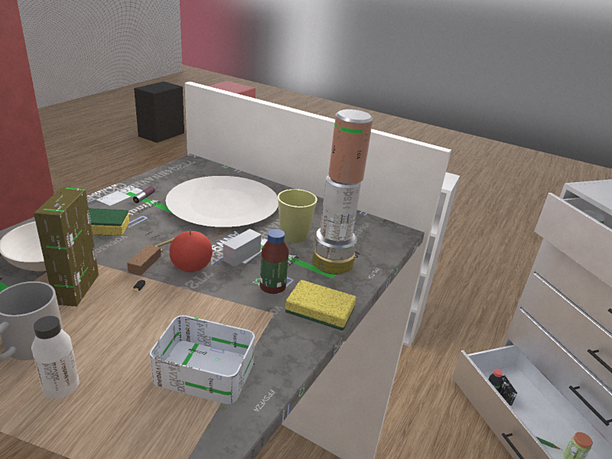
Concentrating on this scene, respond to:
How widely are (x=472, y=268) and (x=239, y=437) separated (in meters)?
2.354

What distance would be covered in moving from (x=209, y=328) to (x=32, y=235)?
46.4cm

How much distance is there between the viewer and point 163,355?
2.394ft

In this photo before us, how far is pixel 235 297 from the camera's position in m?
0.891

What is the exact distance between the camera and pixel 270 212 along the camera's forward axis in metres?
1.150

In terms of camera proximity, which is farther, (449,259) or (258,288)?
(449,259)

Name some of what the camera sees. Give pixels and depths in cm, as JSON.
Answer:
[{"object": "can", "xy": [334, 247], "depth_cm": 94.1}, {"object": "sponge", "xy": [109, 221], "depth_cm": 102.3}, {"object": "box", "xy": [144, 259], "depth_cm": 93.1}]

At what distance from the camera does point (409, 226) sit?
3.854 feet

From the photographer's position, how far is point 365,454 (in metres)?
1.593

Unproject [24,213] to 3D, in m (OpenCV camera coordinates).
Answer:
(-1.300, -0.072, 2.263)

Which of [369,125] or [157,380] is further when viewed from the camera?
[369,125]

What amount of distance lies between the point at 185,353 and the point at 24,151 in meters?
1.843

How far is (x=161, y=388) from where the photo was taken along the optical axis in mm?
700

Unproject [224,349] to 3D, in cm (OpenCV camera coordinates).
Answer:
(-12.8, 18.7, 76.9)

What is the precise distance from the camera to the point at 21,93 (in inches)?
81.56

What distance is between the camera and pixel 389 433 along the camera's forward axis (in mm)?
1767

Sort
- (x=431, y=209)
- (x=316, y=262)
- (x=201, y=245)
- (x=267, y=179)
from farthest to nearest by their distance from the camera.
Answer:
(x=267, y=179), (x=431, y=209), (x=316, y=262), (x=201, y=245)

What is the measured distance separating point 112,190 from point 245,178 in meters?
0.333
